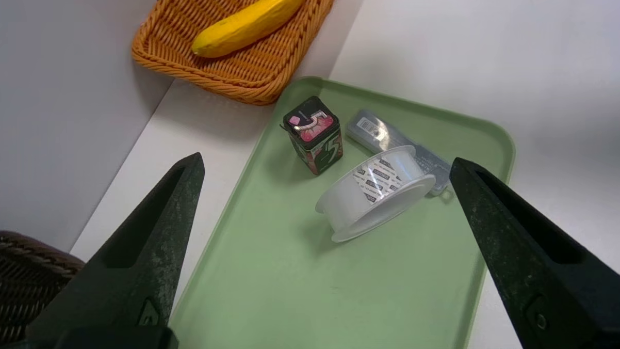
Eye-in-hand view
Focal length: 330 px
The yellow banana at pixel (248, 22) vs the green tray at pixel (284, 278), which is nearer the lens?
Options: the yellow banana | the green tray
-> the green tray
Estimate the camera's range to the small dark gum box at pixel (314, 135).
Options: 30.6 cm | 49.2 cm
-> 30.6 cm
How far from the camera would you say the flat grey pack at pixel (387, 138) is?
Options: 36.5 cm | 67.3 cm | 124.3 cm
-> 36.5 cm
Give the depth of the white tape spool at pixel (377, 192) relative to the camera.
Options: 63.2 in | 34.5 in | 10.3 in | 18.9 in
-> 10.3 in
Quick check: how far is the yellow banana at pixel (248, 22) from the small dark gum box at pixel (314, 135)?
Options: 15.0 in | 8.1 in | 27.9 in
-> 8.1 in
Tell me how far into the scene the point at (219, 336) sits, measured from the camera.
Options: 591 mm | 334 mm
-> 334 mm
